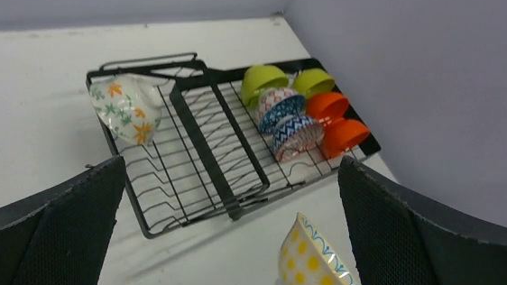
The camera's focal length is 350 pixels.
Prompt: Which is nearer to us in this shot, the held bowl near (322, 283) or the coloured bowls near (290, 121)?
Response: The held bowl

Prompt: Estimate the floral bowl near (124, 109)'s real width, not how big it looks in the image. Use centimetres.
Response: 9.4cm

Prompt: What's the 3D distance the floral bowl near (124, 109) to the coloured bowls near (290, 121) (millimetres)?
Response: 332mm

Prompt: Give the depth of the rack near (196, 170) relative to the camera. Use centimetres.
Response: 65.9cm

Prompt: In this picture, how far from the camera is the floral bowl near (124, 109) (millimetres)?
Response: 478mm

